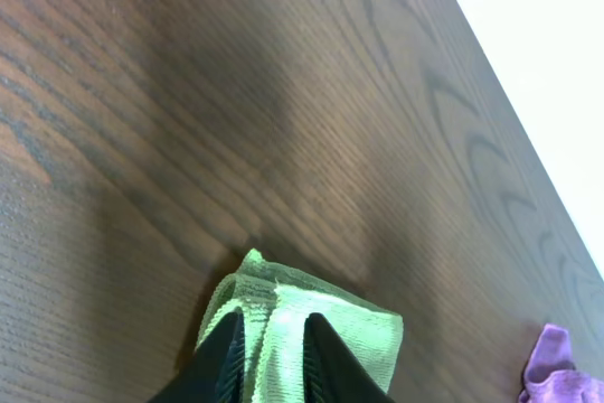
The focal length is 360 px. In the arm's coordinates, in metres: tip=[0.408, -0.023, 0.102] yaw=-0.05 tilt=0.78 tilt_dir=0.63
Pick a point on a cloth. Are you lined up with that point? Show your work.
Cloth: pixel (276, 294)
Where the gripper would land, going straight down: (135, 268)
Error right in the picture ≈ 0.053 m
Error up in the picture ≈ -0.011 m
Picture right, in the arm's axes = (cos(yaw), sin(yaw)) = (cos(-0.05), sin(-0.05)) = (0.999, -0.050)
Picture up, in the arm's axes = (-sin(yaw), cos(yaw)) = (0.050, 0.999)
Move = error right * picture right + error up * picture up = 0.053 * (0.999, -0.050) + (-0.011) * (0.050, 0.999) = (0.052, -0.014) m
Target = tip + move = (0.408, -0.023) + (0.052, -0.014) = (0.460, -0.037) m
Distance to move = sqrt(0.052^2 + (-0.014)^2) = 0.054 m
Lined up (within 0.02 m)? 0.054 >= 0.02, so no
